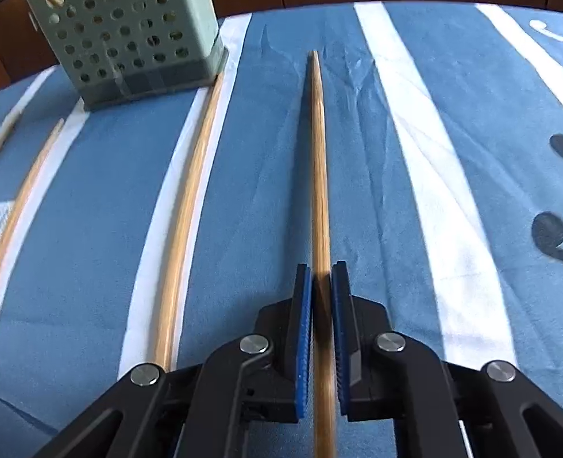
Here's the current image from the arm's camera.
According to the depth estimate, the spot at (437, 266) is 138 millimetres from the camera.
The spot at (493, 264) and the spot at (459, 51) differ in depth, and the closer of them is the spot at (493, 264).
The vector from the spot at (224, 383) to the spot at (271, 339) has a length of 19 millimetres.
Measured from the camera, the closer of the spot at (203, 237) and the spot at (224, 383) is the spot at (224, 383).
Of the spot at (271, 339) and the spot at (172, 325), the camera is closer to the spot at (271, 339).
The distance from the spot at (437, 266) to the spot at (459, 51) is 191 millimetres.
